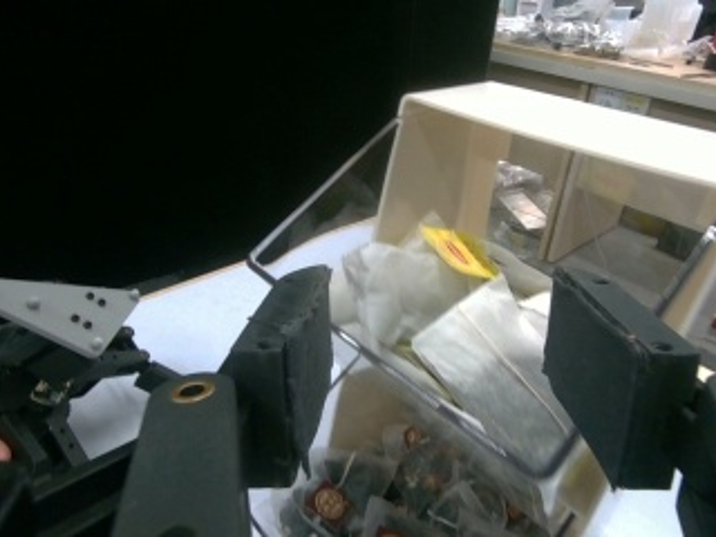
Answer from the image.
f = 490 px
(1) For this image, determine the depth of the yellow tag. Reply in plain English. Don't guess: give "skip" if it isn't shown.
Solution: About 18.7 centimeters.
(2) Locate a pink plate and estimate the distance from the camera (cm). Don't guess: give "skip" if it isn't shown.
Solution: skip
